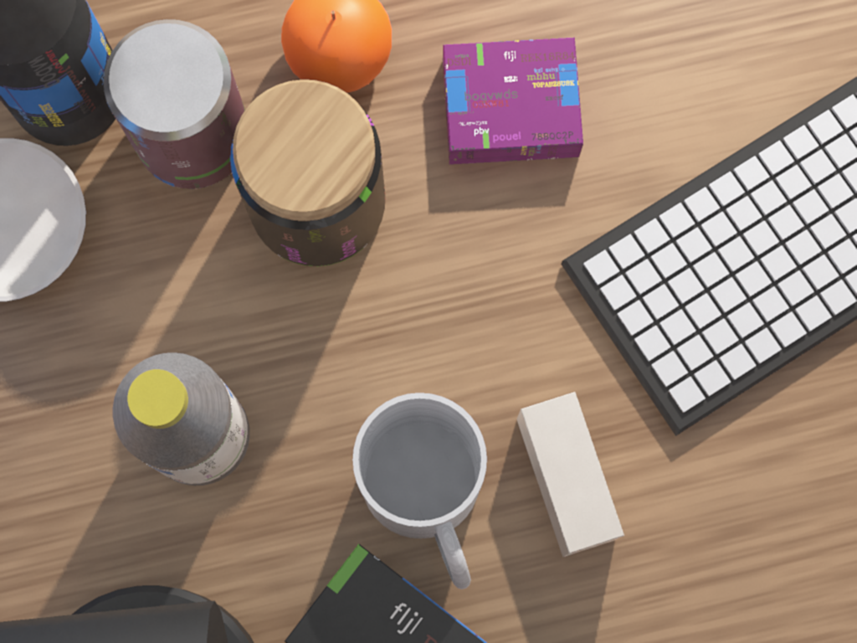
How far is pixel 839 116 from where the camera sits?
1017mm

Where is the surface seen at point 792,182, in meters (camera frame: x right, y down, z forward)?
(0.230, -0.087, 1.009)

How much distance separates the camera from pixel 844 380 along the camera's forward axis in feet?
3.288

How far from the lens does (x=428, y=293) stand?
1.012 metres

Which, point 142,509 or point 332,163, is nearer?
point 332,163

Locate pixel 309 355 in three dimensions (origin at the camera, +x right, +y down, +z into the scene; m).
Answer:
(-0.075, 0.021, 1.005)

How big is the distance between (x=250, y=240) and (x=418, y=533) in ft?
0.729

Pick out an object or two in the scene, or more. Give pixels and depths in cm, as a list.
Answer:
- box (512, 100): 100.6 cm
- mug (422, 470): 98.7 cm

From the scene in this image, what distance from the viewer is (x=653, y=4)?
1.050 m

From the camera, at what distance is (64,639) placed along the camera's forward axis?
806 mm

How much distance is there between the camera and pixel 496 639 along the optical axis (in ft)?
3.187

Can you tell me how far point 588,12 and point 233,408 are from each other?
14.12 inches

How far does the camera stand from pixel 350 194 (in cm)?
90.2

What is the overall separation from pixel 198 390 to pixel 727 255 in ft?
1.140

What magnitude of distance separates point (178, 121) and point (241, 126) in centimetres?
3.9

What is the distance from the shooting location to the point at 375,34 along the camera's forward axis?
3.240 feet

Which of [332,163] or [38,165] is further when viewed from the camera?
[38,165]
